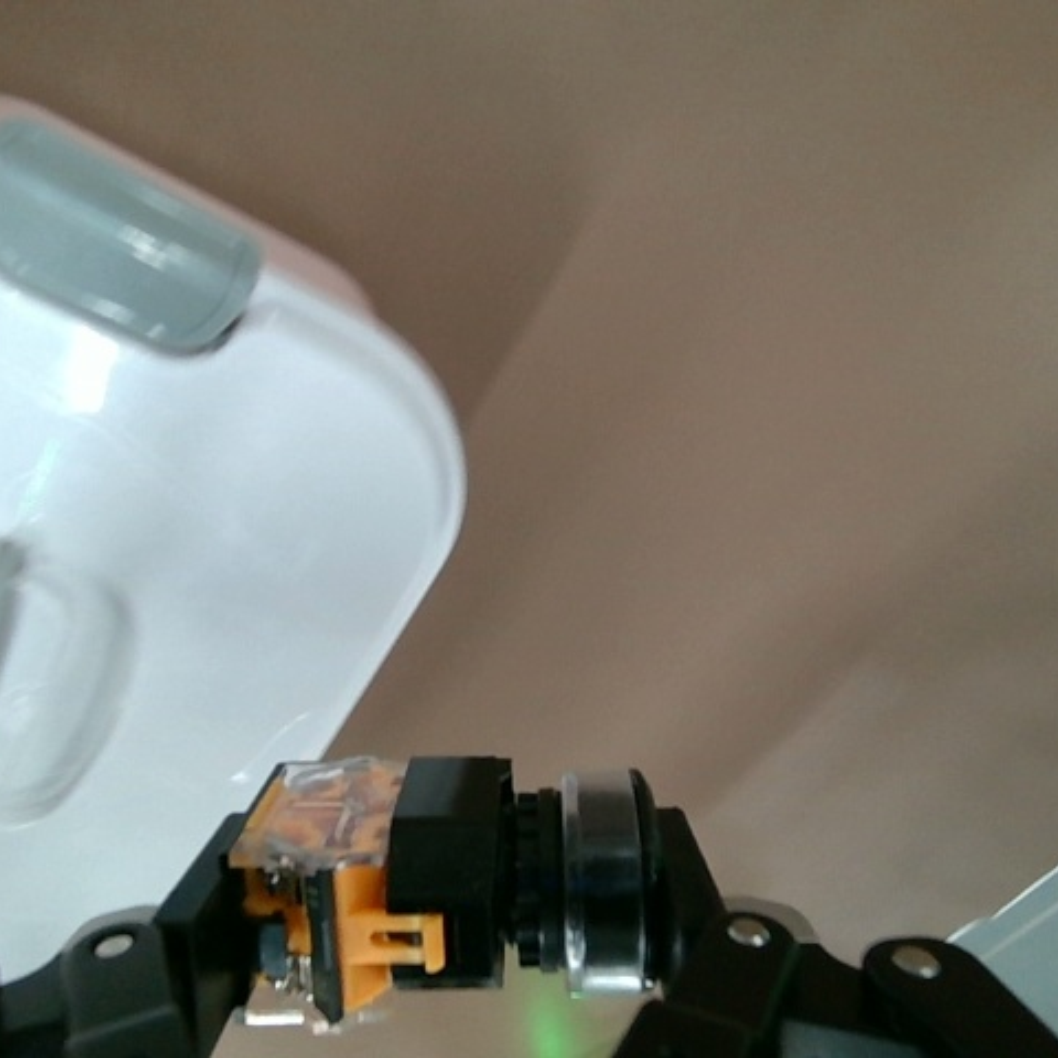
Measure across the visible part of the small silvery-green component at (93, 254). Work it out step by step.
Physical size ≈ 3.6 cm
Edges: (67, 307), (134, 173)
Apparent size = √((134 − 67)² + (307 − 173)²) = 150 px
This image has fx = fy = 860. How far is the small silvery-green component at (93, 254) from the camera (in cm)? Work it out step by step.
Distance = focal length × physical size ÷ apparent size = 860 × 3.6 ÷ 150 = 20.6 cm
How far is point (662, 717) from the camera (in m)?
0.542
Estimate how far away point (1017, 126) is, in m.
0.370
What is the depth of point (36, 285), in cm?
20.4
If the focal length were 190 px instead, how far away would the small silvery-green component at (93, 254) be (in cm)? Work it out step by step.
Distance = focal length × physical size ÷ apparent size = 190 × 3.6 ÷ 150 = 4.6 cm
